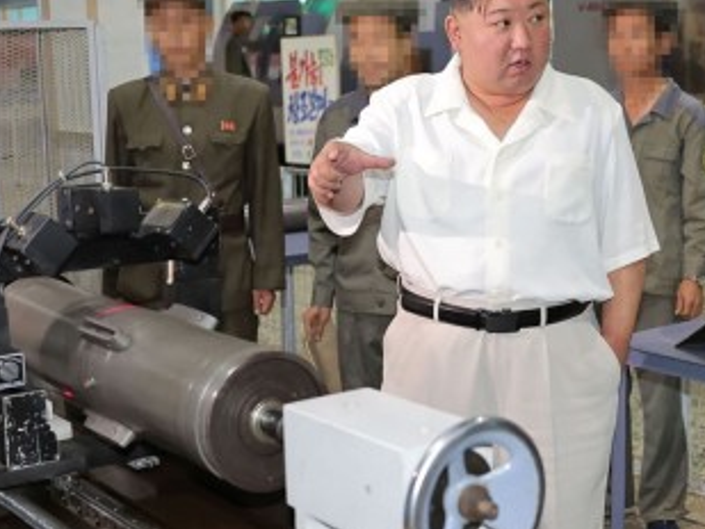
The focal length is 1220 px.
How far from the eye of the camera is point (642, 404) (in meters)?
3.52

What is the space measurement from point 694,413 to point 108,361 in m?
2.66

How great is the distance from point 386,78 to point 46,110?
133 cm

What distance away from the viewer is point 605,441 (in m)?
2.15

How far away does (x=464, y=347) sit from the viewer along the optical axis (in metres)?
2.07

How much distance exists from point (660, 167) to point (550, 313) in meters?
1.43

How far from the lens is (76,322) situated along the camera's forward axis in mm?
1956

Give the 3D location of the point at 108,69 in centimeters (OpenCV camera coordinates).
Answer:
(-85, -69, 445)

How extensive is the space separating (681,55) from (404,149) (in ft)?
8.86

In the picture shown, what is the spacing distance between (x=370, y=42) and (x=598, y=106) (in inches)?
54.3

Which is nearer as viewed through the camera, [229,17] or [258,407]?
[258,407]

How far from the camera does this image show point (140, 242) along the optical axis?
1.79 meters

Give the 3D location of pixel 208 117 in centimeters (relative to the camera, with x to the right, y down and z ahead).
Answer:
(-39, -41, 347)

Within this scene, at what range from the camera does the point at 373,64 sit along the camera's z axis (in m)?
3.41

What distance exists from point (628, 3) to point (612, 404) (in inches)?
72.6

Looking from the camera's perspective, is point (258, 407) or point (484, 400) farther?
point (484, 400)

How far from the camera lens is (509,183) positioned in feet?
6.66

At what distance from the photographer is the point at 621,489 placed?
113 inches

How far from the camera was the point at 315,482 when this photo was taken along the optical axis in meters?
1.27

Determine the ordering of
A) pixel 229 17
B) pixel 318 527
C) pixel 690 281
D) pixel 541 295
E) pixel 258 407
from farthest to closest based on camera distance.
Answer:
pixel 229 17, pixel 690 281, pixel 541 295, pixel 258 407, pixel 318 527

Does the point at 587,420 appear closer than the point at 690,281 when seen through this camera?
Yes

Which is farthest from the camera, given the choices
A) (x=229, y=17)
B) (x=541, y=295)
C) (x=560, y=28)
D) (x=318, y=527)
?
(x=229, y=17)

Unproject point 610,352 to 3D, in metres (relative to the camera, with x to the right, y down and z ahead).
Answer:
(0.46, 0.16, 2.14)
